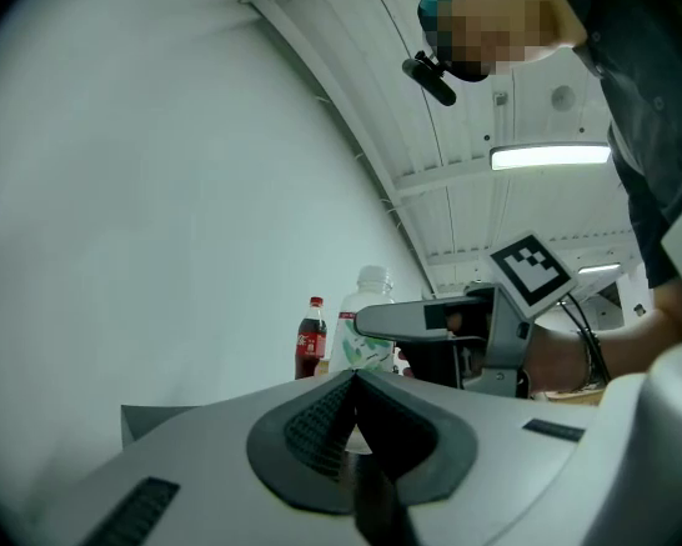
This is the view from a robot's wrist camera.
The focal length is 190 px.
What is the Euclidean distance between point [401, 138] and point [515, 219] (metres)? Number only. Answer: 2.063
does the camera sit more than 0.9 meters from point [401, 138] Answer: Yes
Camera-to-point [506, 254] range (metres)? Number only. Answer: 0.117
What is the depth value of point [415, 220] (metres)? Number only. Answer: 2.557
